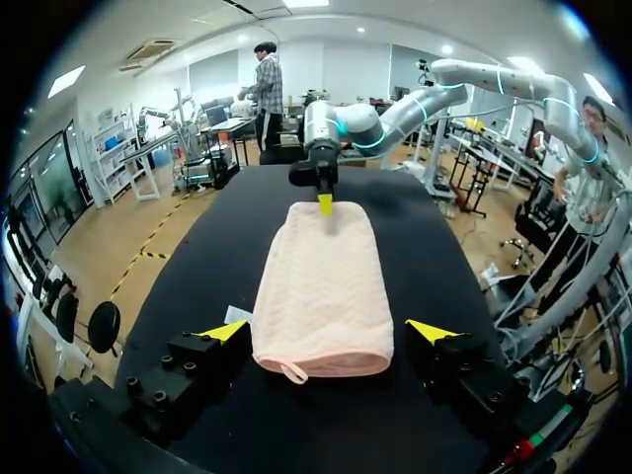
What distance separates point (x=311, y=396) from the camera? Say it as you would aloud.
Answer:
Twenty-one centimetres.
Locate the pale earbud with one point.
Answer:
No pale earbud visible.
Guess how far point (x=166, y=271) is from the lens. Say it as you would aloud.
Answer:
Thirty-five centimetres.
